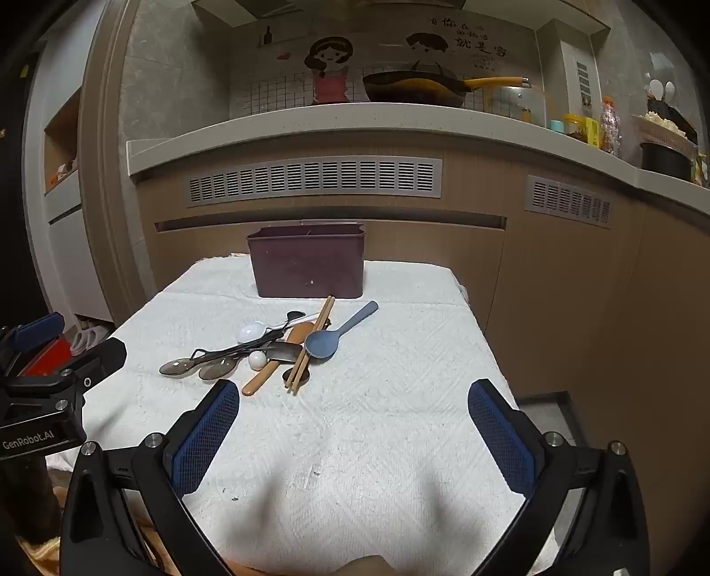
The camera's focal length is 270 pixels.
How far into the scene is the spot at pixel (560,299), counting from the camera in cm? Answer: Approximately 55.7 cm.
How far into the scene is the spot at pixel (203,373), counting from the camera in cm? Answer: Approximately 27.0 cm.
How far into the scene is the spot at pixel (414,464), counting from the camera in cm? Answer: Approximately 19.1 cm.
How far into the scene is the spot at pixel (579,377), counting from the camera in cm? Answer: Approximately 67.1 cm.
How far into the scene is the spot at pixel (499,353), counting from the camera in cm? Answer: Approximately 66.0 cm.
